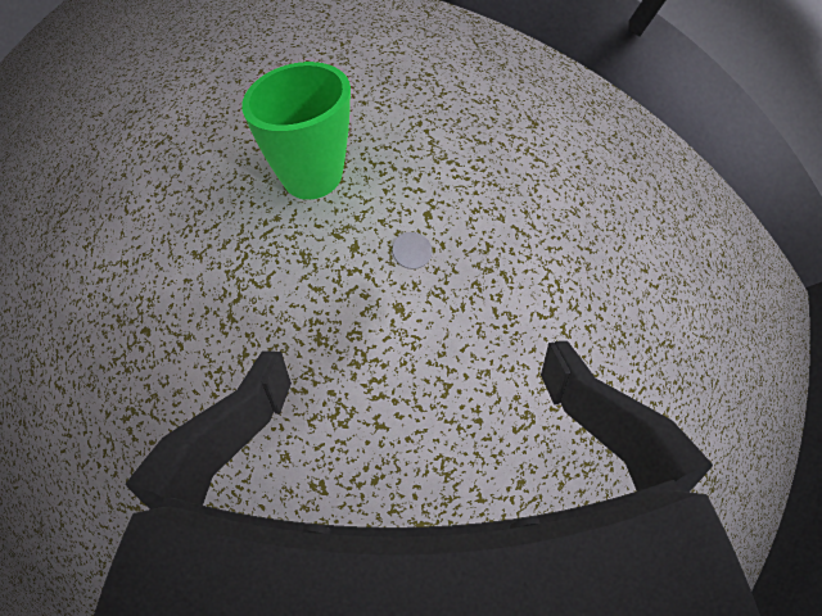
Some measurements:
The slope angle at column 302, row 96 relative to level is 86 degrees.
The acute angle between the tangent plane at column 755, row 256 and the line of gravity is 90 degrees.
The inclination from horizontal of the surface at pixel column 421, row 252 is 0 degrees.
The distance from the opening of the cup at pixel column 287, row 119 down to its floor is 7.0 cm.
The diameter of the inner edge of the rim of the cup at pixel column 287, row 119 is 4.8 cm.
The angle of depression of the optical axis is 75 degrees.
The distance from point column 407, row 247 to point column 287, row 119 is 11.1 cm.
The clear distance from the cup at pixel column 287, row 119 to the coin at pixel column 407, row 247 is 5.4 cm.
